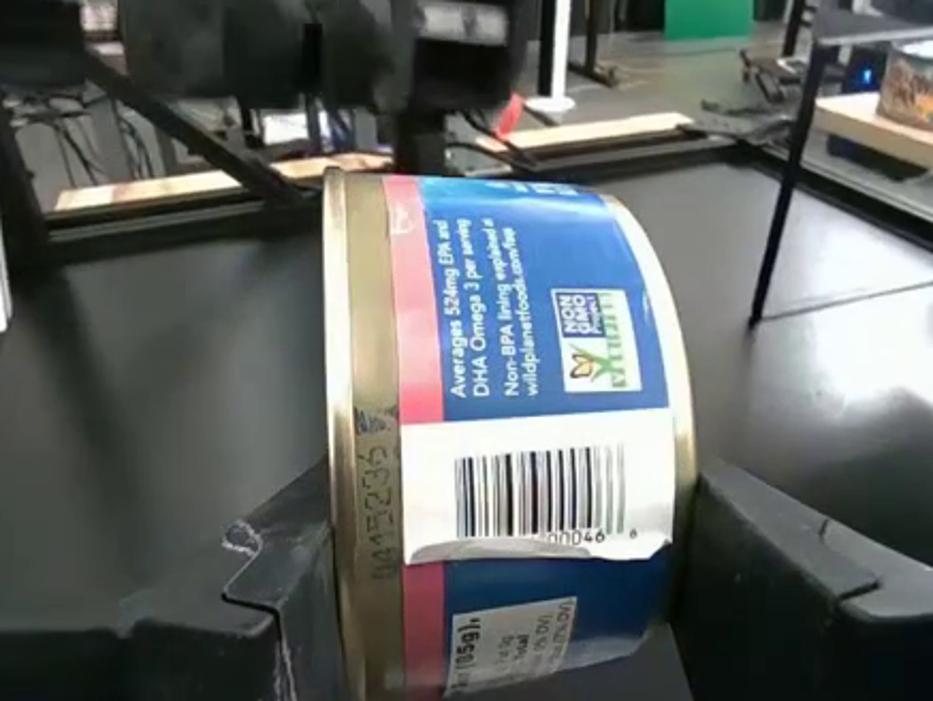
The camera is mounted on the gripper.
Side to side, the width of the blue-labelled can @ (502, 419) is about 4.4cm.
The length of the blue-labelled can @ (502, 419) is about 6.8cm.
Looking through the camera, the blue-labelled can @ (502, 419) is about 8.1cm away.
